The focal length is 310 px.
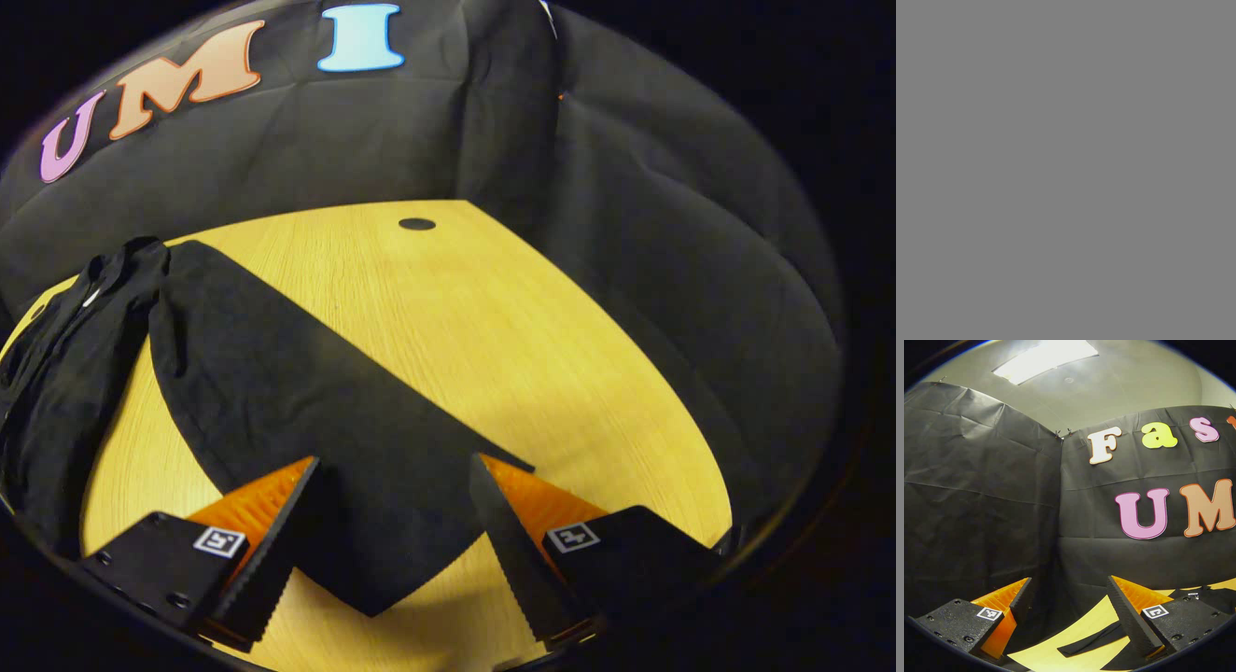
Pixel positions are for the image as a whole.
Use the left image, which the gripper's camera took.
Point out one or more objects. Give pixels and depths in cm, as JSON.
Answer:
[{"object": "wooden table", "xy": [510, 346], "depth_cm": 24.3}]

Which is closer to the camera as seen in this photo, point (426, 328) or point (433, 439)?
point (433, 439)

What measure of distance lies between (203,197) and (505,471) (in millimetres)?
674

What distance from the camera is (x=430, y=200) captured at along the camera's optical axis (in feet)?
1.855

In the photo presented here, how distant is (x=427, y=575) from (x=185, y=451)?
16.3 cm

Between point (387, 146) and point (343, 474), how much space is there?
2.003 feet

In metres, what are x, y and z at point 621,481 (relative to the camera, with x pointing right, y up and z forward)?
(0.120, -0.100, 0.156)

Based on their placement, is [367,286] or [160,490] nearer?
[160,490]

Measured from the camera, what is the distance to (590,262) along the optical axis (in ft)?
2.346

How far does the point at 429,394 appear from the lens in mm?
194

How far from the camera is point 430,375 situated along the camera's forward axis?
20.8cm

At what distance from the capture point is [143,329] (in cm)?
19.2

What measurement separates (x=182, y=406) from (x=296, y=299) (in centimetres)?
15.0

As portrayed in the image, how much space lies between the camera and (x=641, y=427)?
193 millimetres

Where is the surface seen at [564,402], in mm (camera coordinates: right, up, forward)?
(84, -50, 204)

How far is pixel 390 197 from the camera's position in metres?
0.554

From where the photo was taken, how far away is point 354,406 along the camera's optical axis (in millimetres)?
173
